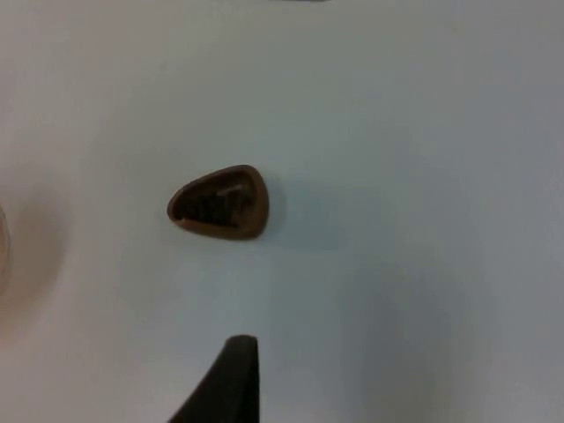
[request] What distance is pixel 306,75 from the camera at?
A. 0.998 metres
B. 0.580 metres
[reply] B
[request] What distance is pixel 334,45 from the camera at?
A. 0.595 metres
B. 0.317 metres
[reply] A
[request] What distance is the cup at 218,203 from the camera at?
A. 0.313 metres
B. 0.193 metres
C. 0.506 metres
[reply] C
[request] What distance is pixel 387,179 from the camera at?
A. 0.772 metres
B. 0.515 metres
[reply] B
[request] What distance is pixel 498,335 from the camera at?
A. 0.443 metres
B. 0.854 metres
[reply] A
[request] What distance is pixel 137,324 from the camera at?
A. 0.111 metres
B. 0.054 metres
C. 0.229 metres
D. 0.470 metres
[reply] D
